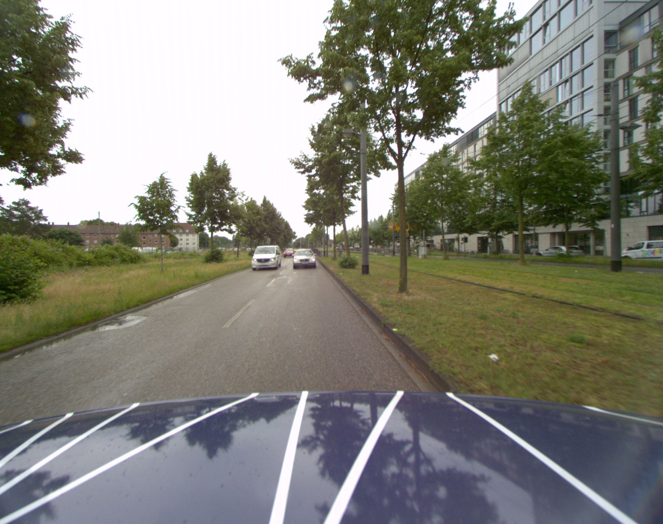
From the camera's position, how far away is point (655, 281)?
468 inches

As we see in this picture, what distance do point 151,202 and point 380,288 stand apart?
609 inches

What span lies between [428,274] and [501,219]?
100 feet

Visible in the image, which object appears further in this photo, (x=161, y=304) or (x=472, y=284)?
(x=472, y=284)

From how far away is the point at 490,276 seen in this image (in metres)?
14.1

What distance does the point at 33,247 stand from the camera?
18.1 metres

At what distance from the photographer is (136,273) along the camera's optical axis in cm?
1624

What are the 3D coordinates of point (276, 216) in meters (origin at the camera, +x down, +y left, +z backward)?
(-9.61, 11.91, -57.52)

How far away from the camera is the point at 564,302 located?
309 inches

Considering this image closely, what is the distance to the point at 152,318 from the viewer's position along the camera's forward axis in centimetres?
703

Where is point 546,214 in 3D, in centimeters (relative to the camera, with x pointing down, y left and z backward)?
(-503, -2184, -3115)

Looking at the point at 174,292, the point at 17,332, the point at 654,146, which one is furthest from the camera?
the point at 654,146

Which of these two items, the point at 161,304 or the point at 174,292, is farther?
the point at 174,292

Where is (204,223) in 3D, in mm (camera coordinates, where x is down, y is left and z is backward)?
(-3967, 13167, -27627)

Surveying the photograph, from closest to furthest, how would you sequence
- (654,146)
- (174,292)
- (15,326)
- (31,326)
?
(15,326), (31,326), (174,292), (654,146)

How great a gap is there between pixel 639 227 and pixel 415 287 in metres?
41.3

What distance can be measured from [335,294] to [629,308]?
23.9 feet

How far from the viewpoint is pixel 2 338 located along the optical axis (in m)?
4.61

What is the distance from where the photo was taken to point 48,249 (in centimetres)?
1949

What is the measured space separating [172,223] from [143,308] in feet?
39.9

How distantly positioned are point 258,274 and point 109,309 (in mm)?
11089

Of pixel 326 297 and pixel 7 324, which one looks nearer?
pixel 7 324

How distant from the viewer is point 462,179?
96.7ft
